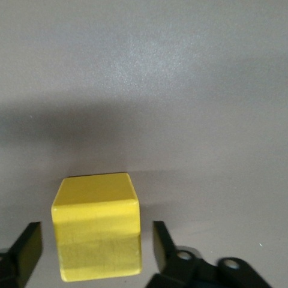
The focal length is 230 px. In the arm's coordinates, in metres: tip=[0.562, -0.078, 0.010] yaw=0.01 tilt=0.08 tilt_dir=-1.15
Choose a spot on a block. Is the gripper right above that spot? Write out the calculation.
Block: at (96, 233)
Spot straight below the gripper: (97, 229)
Offset right in the image ≈ 0.001 m
Offset up in the image ≈ 0.017 m
Image right, in the arm's axes = (cos(yaw), sin(yaw)) = (cos(0.01), sin(0.01)) = (1.000, 0.010)
Image up, in the arm's axes = (-sin(yaw), cos(yaw)) = (-0.010, 1.000)
Move = offset right · image right + offset up · image up = 0.001 · (1.000, 0.010) + 0.017 · (-0.010, 1.000) = (0.001, 0.017) m
New position = tip + move = (0.562, -0.078) + (0.001, 0.017) = (0.563, -0.061) m
Length of the move = √(0.001² + 0.017²) = 0.017 m
Lined up (within 0.02 m)? 0.017 < 0.02, so yes
